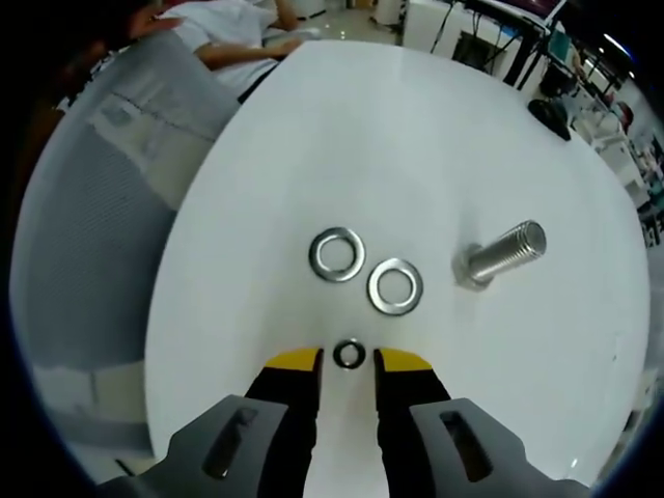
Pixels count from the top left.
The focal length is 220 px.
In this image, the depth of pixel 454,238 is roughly 5.5 in.
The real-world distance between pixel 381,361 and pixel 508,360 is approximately 4.4 in.
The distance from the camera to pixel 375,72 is 8.1 in.
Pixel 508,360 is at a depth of 4.4 in.
